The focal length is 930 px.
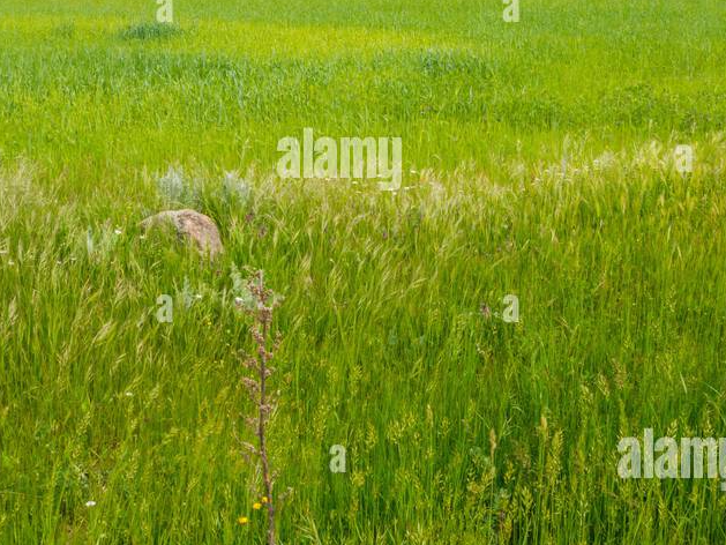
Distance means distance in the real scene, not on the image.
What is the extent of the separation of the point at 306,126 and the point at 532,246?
6.69 meters

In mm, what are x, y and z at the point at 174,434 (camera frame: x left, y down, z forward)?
(828, 708, 4101)

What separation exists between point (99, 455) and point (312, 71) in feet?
45.7

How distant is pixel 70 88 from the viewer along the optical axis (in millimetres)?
15602

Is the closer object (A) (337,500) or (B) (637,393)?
(A) (337,500)

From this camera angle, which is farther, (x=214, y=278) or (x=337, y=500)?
(x=214, y=278)

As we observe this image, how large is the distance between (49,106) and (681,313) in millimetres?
10957

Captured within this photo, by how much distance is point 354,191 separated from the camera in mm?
8135

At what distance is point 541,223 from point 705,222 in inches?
50.7

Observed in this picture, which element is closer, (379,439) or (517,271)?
(379,439)

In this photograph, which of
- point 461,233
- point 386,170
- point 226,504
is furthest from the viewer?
point 386,170

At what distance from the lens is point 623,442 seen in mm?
4166

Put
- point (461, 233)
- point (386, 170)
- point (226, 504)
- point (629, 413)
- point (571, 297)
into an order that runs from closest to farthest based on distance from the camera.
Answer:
1. point (226, 504)
2. point (629, 413)
3. point (571, 297)
4. point (461, 233)
5. point (386, 170)

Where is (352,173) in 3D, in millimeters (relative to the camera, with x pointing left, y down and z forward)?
(105, -982, 9128)

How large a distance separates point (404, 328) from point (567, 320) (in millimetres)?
988

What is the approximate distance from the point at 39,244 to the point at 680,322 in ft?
13.8

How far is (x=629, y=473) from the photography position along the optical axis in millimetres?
3976

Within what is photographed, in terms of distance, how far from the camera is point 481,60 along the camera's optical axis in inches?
722

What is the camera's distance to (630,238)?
22.6 ft

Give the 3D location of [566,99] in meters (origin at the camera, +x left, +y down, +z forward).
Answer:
(-3.31, -2.82, 15.03)

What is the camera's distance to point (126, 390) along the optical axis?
4.37 meters

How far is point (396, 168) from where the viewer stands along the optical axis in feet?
31.4

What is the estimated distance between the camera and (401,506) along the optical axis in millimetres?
3657
